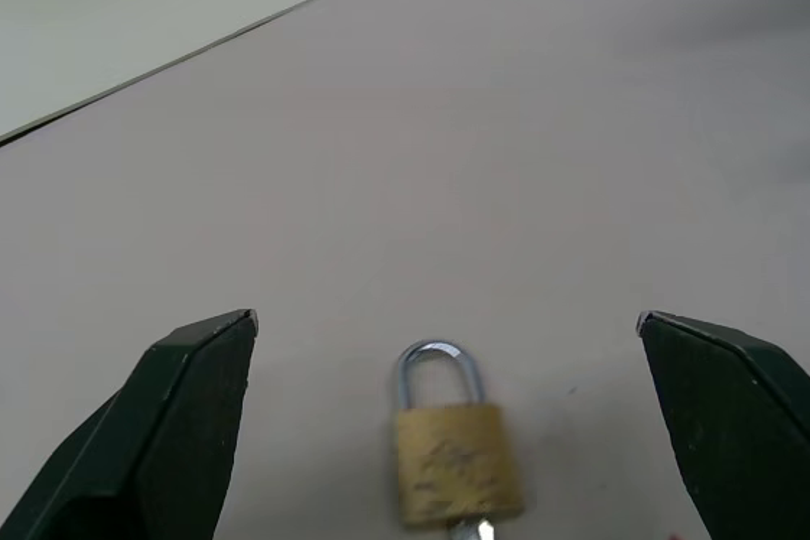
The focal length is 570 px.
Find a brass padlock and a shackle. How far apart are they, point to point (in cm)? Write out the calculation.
Brass padlock: at (454, 459), depth: about 11.4 cm
Shackle: at (432, 347), depth: about 13.3 cm
Offset across the image: about 2.1 cm
Depth offset = 13.3 - 11.4 = 1.9 cm
Total distance = sqrt(offset across the image^2 + depth offset^2) = sqrt(2.1^2 + 1.9^2) = 2.8 cm
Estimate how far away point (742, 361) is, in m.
0.074
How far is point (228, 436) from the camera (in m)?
0.084
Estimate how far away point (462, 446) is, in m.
0.116
